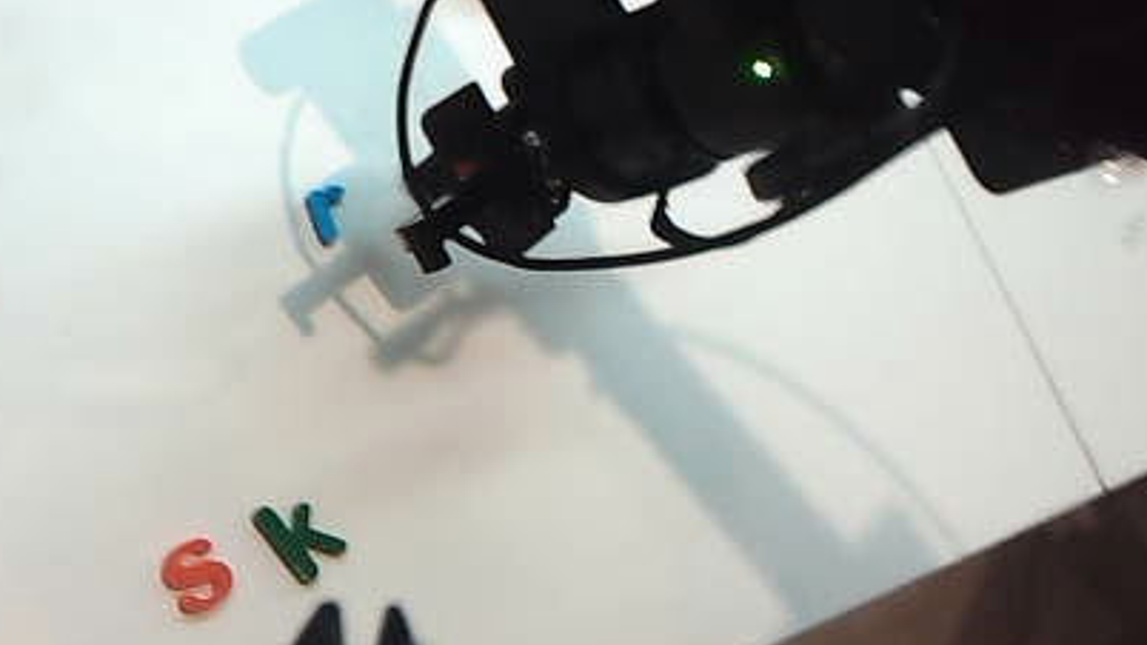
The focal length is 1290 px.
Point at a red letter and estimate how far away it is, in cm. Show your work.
Pixel: (189, 572)
Edges: (178, 546), (215, 607)
Span in the image = sqrt((215 - 178)^2 + (607 - 546)^2) = 71 px
Real span ≈ 2.4 cm
Distance from the camera = focal length * real span / span in the image = 1290 * 2.4 / 71 = 43.6 cm
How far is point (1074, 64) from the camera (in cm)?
29.5
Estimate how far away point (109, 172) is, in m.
0.493
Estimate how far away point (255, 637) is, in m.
0.440
